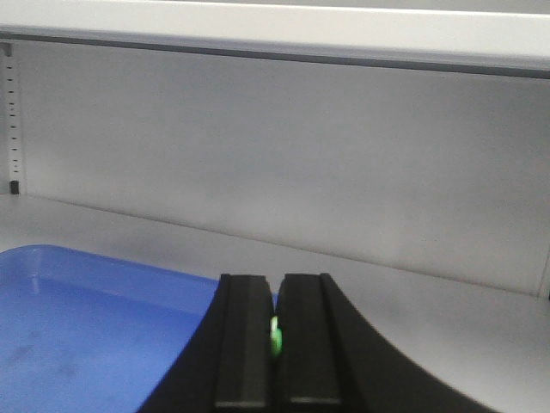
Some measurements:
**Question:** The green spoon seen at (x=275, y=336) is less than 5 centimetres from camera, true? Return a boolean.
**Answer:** false

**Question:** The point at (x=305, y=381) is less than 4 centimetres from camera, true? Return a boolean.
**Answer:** false

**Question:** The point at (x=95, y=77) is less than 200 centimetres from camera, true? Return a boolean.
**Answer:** true

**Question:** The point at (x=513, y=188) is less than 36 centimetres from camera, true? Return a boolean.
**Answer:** false

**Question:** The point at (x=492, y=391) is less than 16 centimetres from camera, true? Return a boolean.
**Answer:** false

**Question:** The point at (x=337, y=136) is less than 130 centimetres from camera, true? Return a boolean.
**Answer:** true

